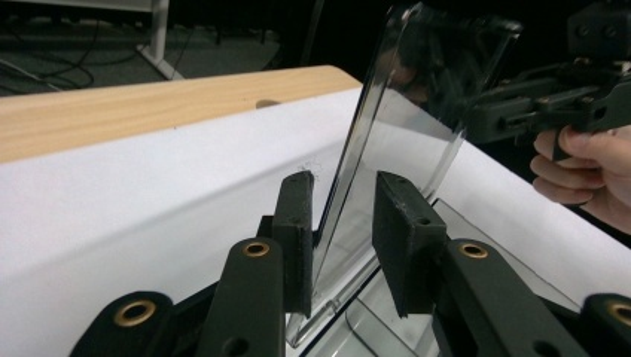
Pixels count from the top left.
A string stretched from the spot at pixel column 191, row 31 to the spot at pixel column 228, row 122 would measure 207 cm.
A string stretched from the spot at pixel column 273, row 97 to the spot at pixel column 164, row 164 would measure 22 cm.
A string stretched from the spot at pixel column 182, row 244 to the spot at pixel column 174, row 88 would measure 22 cm.
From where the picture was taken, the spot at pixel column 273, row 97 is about 42 cm away.
